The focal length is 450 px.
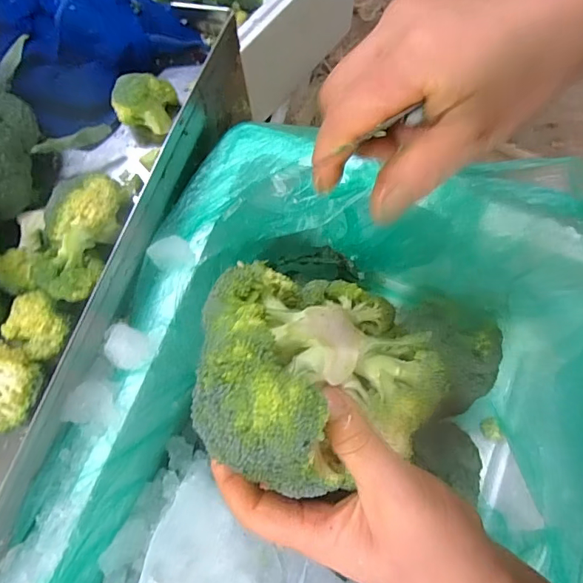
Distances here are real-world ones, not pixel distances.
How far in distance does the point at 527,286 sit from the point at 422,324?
108 millimetres

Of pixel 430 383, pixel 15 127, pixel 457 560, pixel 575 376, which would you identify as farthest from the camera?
pixel 575 376

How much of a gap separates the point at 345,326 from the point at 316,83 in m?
0.927

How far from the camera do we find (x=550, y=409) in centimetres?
46.0

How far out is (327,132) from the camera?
0.198m

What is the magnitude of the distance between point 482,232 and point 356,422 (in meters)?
0.220

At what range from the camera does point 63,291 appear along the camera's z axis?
31.0 cm

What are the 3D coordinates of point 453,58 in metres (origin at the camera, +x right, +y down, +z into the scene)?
(0.065, -0.093, 0.173)

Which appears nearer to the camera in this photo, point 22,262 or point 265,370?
point 265,370

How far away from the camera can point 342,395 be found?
0.730ft

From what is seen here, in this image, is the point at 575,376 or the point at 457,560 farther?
the point at 575,376

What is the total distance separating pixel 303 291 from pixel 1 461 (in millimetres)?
260

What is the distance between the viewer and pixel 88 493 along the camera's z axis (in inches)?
12.96

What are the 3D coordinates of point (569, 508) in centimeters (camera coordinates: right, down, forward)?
(23.3, 18.2, 37.2)

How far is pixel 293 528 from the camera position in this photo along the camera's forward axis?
0.214 meters

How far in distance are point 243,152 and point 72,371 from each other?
0.216 m

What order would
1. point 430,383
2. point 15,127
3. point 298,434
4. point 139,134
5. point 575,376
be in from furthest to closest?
point 575,376 > point 139,134 > point 15,127 > point 430,383 > point 298,434

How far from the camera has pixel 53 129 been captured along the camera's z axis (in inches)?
14.79

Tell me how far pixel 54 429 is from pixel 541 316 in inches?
18.48

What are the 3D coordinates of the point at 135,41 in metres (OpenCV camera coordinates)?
(-0.129, -0.207, 0.368)

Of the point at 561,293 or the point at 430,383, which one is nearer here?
the point at 430,383

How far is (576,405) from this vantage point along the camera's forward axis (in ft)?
1.363

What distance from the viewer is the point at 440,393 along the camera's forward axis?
8.94 inches
